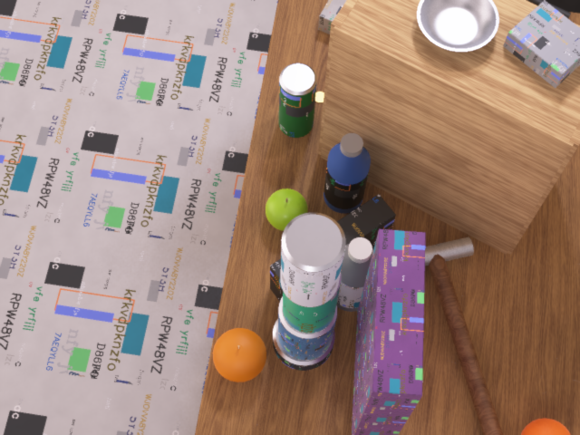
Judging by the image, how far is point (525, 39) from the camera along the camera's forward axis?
111.9 cm

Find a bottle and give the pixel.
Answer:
[353, 273]

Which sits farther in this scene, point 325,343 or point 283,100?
point 283,100

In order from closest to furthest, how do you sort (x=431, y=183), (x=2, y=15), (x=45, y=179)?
(x=431, y=183) < (x=45, y=179) < (x=2, y=15)

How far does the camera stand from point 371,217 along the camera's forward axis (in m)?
1.327

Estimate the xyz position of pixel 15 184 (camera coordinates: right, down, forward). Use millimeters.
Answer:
(-665, -80, 2353)

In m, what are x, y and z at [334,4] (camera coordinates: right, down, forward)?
(0.071, -0.337, 1.533)

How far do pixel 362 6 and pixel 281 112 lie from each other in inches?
11.68

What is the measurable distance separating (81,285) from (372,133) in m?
1.141

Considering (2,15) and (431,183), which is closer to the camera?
(431,183)

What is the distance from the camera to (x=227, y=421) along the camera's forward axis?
1304 mm

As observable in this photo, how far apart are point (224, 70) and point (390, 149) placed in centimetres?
123.5

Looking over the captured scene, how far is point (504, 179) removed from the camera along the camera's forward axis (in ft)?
4.064

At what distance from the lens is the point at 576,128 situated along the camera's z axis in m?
1.108

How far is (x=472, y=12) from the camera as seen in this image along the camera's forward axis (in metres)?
1.162

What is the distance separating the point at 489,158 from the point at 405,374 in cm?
33.0

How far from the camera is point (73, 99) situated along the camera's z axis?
245.0cm

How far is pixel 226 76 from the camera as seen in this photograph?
248.5cm

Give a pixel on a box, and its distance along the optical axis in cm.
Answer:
[390,335], 104.5 cm
